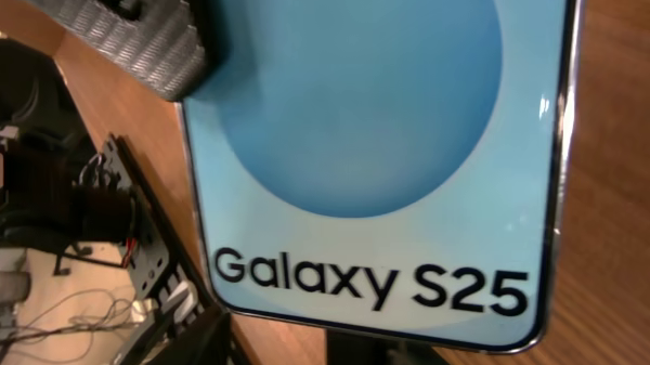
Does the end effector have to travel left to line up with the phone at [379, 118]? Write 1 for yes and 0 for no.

0

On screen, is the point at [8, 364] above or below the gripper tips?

below

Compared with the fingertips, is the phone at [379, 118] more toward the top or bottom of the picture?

top

